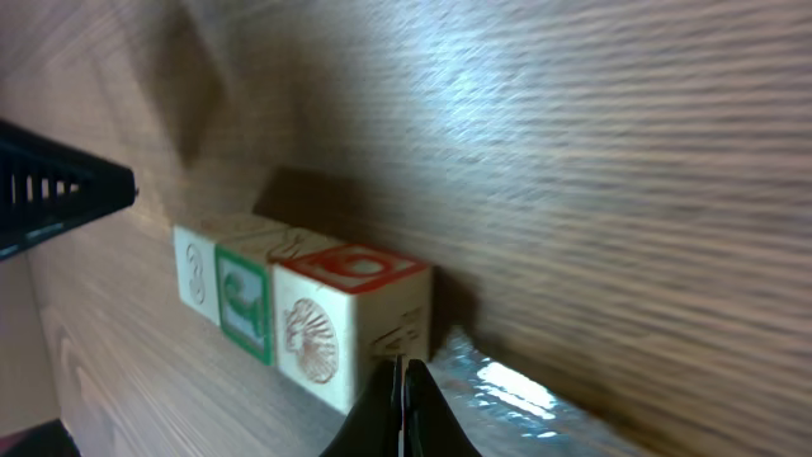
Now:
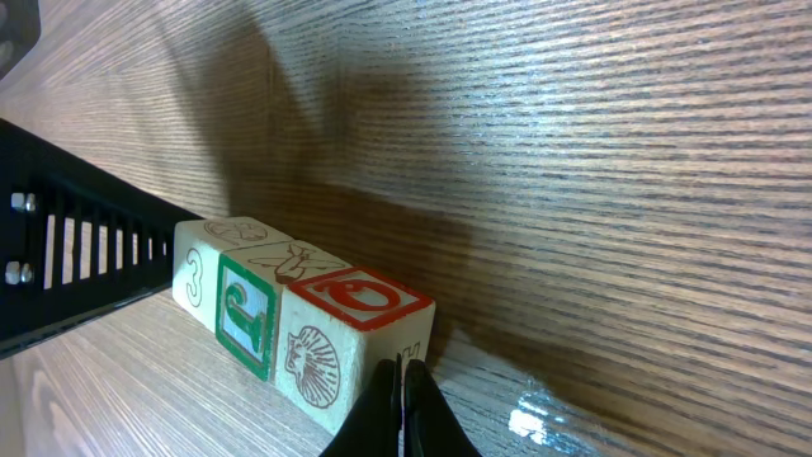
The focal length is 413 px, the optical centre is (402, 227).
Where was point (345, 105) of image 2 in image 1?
[298, 93]
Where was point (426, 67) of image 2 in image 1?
[363, 57]
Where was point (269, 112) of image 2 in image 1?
[235, 98]
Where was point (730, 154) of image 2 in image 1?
[621, 144]
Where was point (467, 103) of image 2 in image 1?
[399, 92]
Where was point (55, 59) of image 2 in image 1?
[52, 43]
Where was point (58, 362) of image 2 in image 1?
[81, 331]
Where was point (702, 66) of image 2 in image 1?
[597, 58]
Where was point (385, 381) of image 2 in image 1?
on the gripper
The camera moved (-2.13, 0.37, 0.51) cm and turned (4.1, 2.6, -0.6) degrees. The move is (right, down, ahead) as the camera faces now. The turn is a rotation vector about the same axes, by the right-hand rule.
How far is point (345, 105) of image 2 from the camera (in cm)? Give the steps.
Match in image 1: (298, 93)
Lens distortion: small
With the camera's turn undone = (298, 93) rotated by (-4.1, -2.6, 0.6) degrees = (281, 122)
Disparity in x = 281 - 345 = -64 px
Pixels from centre = 281 - 402 = -121 px
Depth = (focal length × move right - pixels from centre × move ahead) / disparity = (413 × (-2.13) - (-121) × 0.51) / (-64) = (-879.69 - (-61.71)) / (-64) = -817.98 / (-64) = 12.8 cm
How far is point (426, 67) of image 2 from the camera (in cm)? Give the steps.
Match in image 1: (363, 57)
Lens distortion: small
With the camera's turn undone = (363, 57) rotated by (-4.1, -2.6, 0.6) degrees = (347, 89)
Disparity in x = 347 - 426 = -79 px
Pixels from centre = 347 - 402 = -55 px
Depth = (focal length × move right - pixels from centre × move ahead) / disparity = (413 × (-2.13) - (-55) × 0.51) / (-79) = (-879.69 - (-28.05)) / (-79) = -851.64 / (-79) = 10.8 cm
